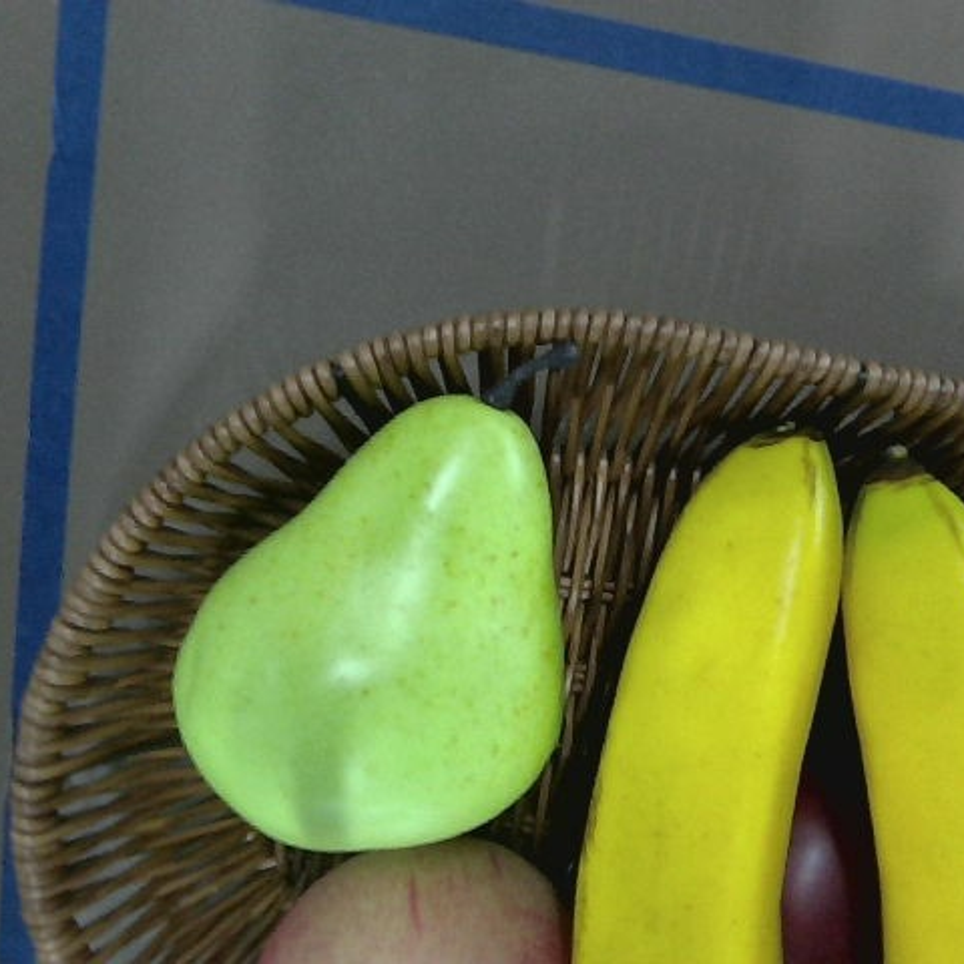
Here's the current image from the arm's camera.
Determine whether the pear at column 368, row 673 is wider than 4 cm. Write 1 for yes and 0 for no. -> 1
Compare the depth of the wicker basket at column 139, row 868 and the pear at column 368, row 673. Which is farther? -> The wicker basket
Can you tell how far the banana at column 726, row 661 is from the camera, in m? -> 0.161 m
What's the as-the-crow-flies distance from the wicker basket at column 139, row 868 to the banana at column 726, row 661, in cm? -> 14.6 cm
